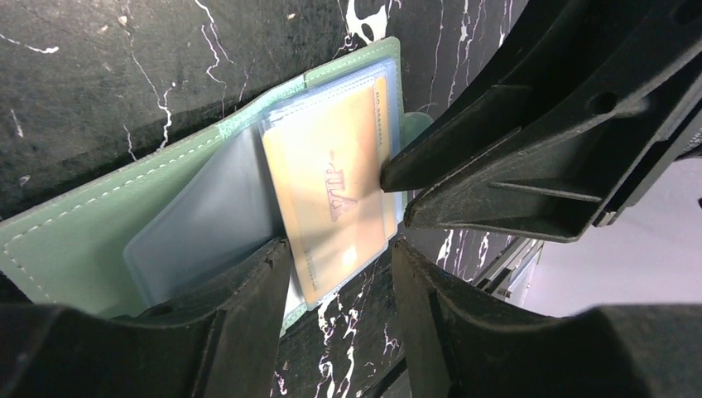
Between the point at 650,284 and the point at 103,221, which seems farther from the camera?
the point at 650,284

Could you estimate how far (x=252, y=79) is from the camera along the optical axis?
0.391 feet

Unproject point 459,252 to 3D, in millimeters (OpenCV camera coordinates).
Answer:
(106, 46, 330)

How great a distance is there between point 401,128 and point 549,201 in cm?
7.5

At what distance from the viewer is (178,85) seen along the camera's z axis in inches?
4.02

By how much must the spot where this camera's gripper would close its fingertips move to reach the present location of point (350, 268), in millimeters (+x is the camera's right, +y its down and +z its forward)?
(5, 14, 25)

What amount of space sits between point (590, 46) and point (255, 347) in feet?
0.556

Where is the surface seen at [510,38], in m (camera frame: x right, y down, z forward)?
(0.075, -0.074, 0.160)

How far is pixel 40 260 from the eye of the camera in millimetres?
84

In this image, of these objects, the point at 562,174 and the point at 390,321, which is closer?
the point at 562,174

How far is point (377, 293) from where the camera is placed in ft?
0.764

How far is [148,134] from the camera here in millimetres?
100

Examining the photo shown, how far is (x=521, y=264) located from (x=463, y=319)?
581 millimetres

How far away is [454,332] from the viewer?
6.6cm

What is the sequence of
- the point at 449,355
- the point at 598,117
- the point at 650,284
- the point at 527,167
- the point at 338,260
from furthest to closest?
the point at 650,284, the point at 338,260, the point at 527,167, the point at 598,117, the point at 449,355

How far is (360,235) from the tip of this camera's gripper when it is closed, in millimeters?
25

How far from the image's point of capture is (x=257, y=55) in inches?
4.65

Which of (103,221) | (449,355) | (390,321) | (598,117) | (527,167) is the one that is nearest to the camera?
(449,355)

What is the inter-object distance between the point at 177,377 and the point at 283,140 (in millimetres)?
84

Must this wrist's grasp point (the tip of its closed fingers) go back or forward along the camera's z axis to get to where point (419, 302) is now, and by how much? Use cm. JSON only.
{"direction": "back", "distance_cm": 5.4}

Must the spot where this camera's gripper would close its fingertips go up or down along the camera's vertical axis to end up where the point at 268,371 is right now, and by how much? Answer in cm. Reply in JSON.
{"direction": "down", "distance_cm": 3.4}

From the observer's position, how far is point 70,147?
87mm

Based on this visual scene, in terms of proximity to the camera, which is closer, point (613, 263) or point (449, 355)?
point (449, 355)

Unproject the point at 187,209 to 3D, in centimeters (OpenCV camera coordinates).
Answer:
(-4.6, 0.2, 10.5)

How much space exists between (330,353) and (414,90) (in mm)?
158

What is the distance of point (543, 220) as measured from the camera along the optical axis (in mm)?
161

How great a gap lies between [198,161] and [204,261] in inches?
1.30
